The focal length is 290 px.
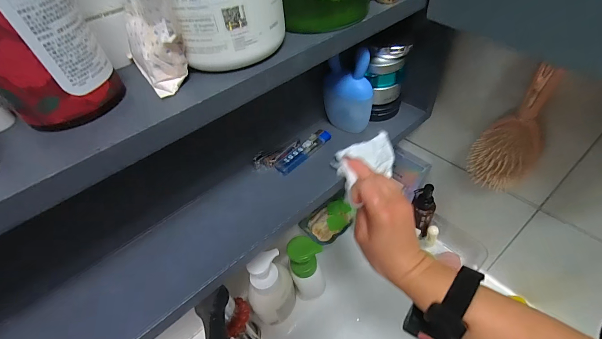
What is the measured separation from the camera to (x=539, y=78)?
1.018 feet

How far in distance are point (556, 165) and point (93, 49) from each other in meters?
0.498

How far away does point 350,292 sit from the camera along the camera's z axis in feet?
2.060

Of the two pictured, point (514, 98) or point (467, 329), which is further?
point (514, 98)

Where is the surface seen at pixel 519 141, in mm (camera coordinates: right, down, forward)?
(269, -34, 355)

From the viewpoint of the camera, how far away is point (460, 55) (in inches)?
15.74

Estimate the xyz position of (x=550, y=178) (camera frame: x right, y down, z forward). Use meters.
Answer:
(0.332, 0.012, 0.382)

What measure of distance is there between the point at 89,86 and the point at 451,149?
480mm

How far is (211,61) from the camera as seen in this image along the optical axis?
20.9 cm

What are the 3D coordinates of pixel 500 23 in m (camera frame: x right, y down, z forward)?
(0.235, -0.172, 0.341)

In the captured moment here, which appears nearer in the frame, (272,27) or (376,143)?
(272,27)

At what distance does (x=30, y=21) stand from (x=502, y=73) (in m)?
0.446

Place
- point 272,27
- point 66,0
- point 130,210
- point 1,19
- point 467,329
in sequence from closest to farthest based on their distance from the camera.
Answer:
point 1,19
point 66,0
point 272,27
point 467,329
point 130,210

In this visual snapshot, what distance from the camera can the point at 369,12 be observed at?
274 millimetres

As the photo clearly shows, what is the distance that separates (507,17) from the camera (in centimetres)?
33.3

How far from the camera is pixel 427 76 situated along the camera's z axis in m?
0.399

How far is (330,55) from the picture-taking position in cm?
25.6

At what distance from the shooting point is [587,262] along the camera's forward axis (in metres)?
0.395

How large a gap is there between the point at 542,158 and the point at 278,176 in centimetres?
35.0

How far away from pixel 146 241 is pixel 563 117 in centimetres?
49.0

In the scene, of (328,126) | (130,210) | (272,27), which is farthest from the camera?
(328,126)

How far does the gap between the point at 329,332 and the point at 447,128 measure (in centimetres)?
47.1

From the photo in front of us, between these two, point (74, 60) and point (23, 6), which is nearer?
point (23, 6)
